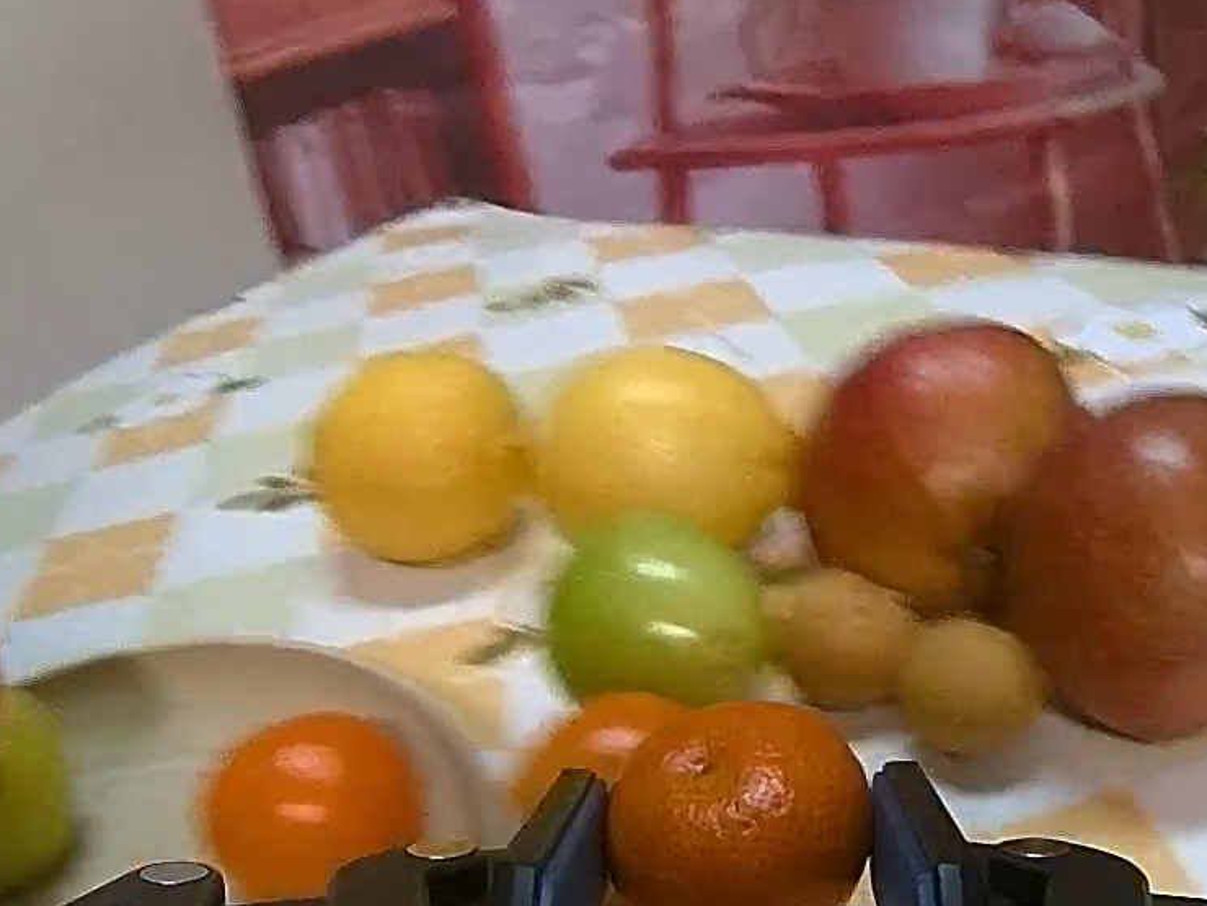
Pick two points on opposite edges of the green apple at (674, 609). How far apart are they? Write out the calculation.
Real size: about 4.1 cm
Endpoints: (551, 602), (762, 615)
Apparent size = sqrt((762 - 551)^2 + (615 - 602)^2) = 211 px
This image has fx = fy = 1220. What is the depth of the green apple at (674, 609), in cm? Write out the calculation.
Distance from the camera = focal length * real size / apparent size = 1220 * 4.1 / 211 = 23.7 cm
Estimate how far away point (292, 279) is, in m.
0.617
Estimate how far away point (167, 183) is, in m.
1.128
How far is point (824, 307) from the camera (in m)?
0.452
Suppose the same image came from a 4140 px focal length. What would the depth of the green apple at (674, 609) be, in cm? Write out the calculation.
Distance from the camera = focal length * real size / apparent size = 4140 * 4.1 / 211 = 80.4 cm
